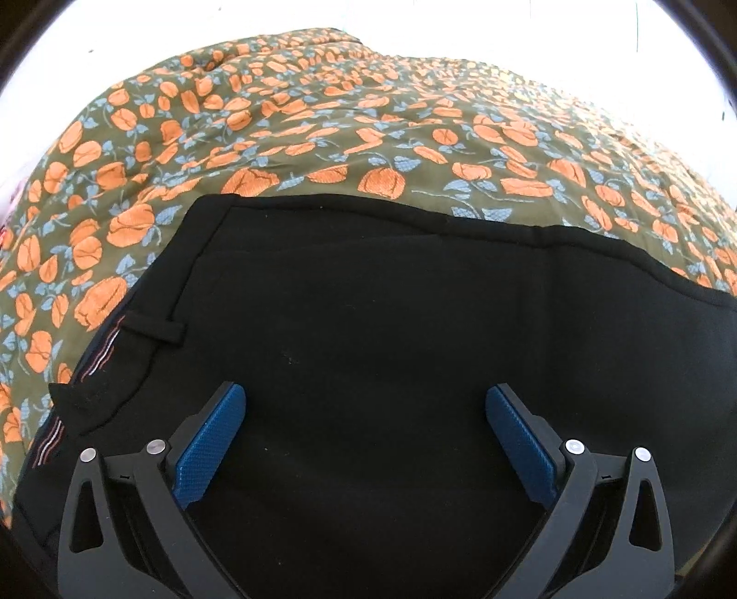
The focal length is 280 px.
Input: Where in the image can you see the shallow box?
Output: I don't see any shallow box in this image.
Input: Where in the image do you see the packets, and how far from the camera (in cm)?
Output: I'd need a view that shows the packets, and this one doesn't.
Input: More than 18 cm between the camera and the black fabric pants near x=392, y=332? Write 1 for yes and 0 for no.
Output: 0
